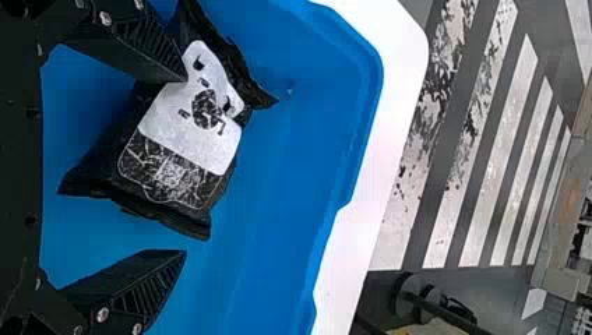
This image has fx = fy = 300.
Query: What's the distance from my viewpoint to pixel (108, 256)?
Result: Around 225 mm.
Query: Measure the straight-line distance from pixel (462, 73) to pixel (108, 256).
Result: About 2401 mm.
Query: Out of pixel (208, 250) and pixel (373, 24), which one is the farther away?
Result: My answer is pixel (373, 24).
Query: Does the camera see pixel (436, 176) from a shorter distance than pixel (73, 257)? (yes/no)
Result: no
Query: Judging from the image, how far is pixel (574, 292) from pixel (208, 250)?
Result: Close to 6802 mm.
